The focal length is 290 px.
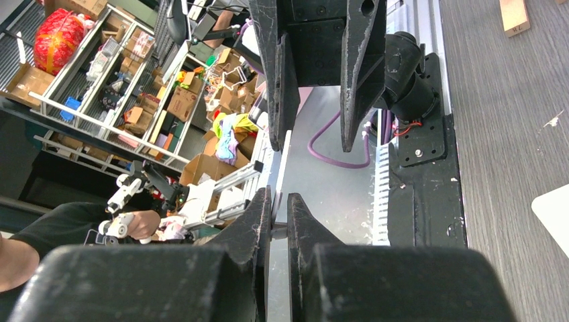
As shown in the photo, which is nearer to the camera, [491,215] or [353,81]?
[353,81]

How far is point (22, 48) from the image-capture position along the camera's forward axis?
10.852ft

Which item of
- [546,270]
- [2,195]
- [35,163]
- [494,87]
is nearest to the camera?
[546,270]

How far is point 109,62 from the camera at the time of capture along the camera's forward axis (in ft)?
11.496

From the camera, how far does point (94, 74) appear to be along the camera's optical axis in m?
3.397

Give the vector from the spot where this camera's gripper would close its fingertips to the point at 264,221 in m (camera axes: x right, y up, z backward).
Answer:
(-0.004, -0.003, 0.052)

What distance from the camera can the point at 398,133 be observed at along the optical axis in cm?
46.4

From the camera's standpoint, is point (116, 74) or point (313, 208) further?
point (116, 74)

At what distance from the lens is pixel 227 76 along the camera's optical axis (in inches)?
152.42

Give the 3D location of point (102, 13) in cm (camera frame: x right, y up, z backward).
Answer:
(-230.2, 187.2, -360.8)

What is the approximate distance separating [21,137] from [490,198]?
5.323 metres

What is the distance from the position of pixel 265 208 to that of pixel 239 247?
0.116 ft

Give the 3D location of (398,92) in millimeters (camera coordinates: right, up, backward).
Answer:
(145, 89, -373)

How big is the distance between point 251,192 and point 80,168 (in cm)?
454.2

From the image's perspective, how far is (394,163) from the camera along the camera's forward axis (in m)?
0.454

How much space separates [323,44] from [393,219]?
0.295 m

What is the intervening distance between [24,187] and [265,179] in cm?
467.7

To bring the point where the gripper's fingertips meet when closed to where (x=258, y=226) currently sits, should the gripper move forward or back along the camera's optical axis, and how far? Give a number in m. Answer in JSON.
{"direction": "back", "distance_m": 0.057}

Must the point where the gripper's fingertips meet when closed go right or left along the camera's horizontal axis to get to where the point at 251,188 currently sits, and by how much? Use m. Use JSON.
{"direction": "left", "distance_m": 0.092}

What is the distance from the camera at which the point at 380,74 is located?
0.200m

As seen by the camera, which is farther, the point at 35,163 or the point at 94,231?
the point at 35,163

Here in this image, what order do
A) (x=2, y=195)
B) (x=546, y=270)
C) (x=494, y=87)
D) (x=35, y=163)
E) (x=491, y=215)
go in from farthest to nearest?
(x=35, y=163) → (x=2, y=195) → (x=494, y=87) → (x=491, y=215) → (x=546, y=270)

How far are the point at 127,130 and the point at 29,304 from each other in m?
4.001

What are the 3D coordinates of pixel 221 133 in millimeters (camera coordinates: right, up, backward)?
(-667, 292, -3007)

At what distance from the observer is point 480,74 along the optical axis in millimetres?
405

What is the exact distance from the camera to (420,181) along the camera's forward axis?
0.408 meters

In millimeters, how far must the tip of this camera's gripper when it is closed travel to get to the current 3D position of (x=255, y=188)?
652
